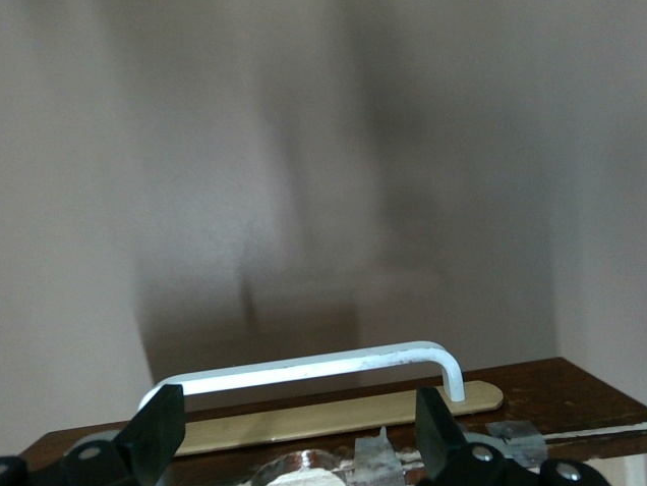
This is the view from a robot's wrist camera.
[request] checking depth order, the spot at pixel (551,225) or the spot at pixel (446,420) nearer the camera? Reply in plain English.
[reply] The spot at pixel (446,420) is closest.
[request] What's the range from the camera to the spot at pixel (411,56) in millimetres? Reply in plain English.
[reply] Estimated at 311 millimeters.
[request] how far is it the spot at pixel (622,152) to the spot at pixel (572,16)
Use millimetres. Reply in plain English.
[reply] 117 millimeters or so.
[request] How far do you reckon the spot at pixel (446,420) is from the spot at pixel (411,56) in millimetres? Reply in plain English.
[reply] It comes to 280 millimeters.
